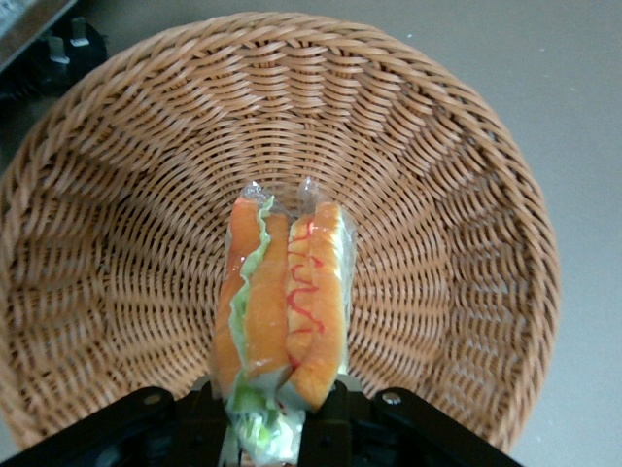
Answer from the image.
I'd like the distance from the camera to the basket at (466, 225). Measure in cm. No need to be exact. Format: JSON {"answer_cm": 22}
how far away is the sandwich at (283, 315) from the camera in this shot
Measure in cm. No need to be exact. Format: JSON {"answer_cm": 12}
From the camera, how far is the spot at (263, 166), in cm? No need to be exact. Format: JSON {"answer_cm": 22}
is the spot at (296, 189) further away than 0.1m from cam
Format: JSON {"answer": true}
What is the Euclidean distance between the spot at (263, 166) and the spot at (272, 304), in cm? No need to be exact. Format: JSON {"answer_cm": 12}
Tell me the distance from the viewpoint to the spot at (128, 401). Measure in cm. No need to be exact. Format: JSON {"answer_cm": 11}
